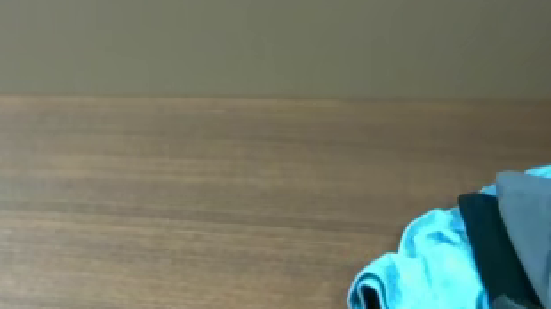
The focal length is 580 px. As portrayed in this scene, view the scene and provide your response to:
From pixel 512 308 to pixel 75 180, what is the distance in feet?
1.475

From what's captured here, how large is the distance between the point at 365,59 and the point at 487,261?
291 mm

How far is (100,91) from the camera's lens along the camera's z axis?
0.644 m

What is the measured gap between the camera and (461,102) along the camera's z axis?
61.5cm

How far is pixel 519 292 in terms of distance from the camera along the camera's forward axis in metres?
0.330

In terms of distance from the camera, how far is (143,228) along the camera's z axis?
433 millimetres

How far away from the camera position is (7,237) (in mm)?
422

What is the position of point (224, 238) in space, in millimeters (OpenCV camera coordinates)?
(-38, 61, 422)

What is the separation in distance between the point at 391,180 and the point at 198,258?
17.9cm

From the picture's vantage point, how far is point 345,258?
0.402 m

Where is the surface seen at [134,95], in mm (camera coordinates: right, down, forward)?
(-162, -68, 644)

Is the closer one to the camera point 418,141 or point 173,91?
point 418,141

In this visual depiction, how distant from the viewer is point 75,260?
399 mm

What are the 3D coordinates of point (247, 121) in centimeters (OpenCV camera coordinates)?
(-2.9, -3.4, 58.4)

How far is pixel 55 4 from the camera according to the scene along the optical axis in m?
0.594

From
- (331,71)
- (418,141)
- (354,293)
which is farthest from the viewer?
(331,71)

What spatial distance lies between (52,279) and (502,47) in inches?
18.20

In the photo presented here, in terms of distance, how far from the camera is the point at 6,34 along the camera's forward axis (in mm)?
616

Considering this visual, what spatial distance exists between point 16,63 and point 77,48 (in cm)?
8.0

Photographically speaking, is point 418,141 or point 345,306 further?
point 418,141

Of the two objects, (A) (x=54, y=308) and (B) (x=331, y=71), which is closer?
(A) (x=54, y=308)

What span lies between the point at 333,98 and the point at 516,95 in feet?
0.601

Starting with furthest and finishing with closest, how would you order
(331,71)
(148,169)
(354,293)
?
(331,71) > (148,169) > (354,293)
